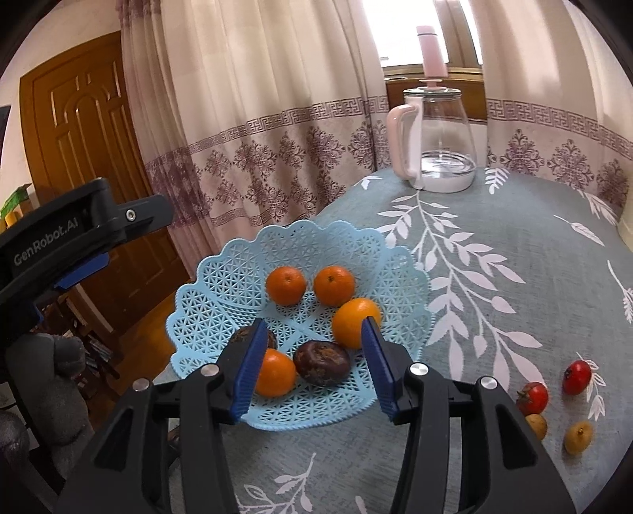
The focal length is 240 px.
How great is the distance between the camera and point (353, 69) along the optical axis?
18.84 inches

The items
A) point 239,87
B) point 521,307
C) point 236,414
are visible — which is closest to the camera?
point 236,414

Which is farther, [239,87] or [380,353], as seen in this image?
[239,87]

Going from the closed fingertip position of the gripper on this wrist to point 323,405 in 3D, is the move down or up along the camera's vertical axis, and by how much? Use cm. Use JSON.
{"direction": "down", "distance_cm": 5.9}

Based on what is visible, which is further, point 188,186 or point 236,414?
point 188,186

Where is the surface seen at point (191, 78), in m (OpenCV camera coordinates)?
(-0.564, -0.838, 0.771)

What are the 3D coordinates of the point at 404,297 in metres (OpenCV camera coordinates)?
(0.076, 0.031, 0.196)

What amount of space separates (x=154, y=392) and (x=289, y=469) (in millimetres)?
125

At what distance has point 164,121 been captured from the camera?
0.999m

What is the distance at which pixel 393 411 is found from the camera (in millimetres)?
65

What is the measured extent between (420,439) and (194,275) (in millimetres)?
1716

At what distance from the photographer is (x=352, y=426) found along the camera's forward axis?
0.143m

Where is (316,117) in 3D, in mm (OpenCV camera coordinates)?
(5, -419, 622)

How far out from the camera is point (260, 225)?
1.075m

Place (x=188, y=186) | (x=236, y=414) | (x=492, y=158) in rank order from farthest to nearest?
(x=188, y=186) → (x=492, y=158) → (x=236, y=414)

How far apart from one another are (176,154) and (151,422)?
1434mm

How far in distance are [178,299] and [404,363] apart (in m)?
0.191

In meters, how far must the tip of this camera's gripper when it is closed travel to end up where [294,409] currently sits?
0.065

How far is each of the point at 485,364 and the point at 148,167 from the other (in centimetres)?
161.3

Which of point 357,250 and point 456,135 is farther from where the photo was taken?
point 456,135

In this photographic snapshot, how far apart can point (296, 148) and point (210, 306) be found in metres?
0.613

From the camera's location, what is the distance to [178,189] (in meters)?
1.195

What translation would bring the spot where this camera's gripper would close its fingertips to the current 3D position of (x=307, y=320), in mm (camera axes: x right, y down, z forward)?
(-8, 20, 98)

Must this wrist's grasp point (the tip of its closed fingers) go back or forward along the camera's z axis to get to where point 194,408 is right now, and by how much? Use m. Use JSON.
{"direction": "back", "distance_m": 0.072}

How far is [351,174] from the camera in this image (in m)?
0.674

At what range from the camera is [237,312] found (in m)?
0.235

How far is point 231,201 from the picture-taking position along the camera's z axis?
1.182 metres
